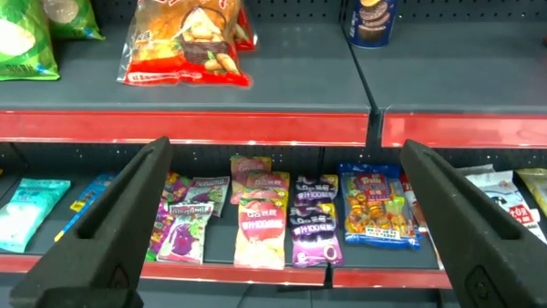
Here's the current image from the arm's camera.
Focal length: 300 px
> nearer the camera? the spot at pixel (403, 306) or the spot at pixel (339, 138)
the spot at pixel (339, 138)
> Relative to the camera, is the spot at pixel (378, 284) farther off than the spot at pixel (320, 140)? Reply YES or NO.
YES
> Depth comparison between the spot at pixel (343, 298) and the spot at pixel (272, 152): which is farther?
the spot at pixel (343, 298)
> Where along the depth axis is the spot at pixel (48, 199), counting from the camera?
0.813 m
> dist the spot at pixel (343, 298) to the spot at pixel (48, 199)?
0.941 m
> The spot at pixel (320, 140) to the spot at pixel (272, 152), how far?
0.465 m
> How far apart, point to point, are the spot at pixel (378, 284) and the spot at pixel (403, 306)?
0.414 m
